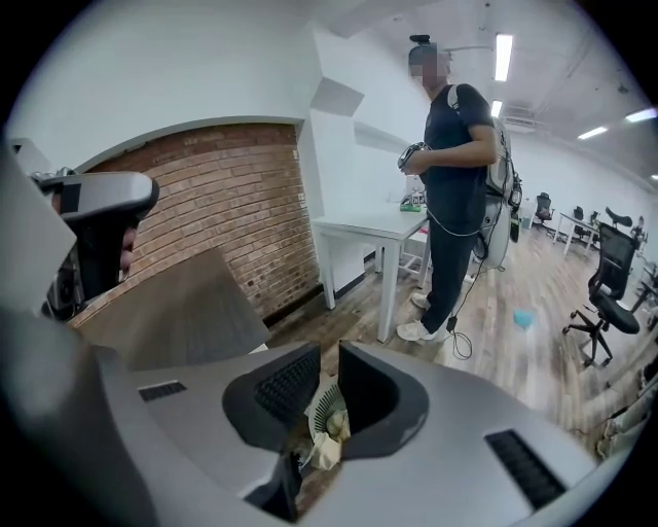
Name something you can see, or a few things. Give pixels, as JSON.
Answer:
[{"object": "cloth", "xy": [336, 424]}, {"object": "basket", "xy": [321, 409]}]

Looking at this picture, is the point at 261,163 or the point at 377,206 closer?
the point at 261,163

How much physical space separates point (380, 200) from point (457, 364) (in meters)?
1.732

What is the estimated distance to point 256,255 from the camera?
97.7 cm

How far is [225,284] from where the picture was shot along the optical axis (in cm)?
42.7

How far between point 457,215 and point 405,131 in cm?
187.6

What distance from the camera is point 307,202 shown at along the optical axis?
1099mm

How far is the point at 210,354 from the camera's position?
0.754 ft

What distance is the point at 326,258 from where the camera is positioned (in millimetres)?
1065

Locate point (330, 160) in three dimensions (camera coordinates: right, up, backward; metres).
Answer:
(0.005, 0.703, -0.920)

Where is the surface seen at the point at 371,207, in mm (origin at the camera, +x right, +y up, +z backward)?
(325, 452, -1144)

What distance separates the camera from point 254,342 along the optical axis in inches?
10.20

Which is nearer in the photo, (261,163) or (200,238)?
(200,238)

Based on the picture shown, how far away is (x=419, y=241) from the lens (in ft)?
4.324

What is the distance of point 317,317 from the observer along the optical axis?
122.6 centimetres

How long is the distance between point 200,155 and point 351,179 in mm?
983

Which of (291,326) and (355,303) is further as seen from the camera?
(355,303)

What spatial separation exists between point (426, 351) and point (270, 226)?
4.313ft
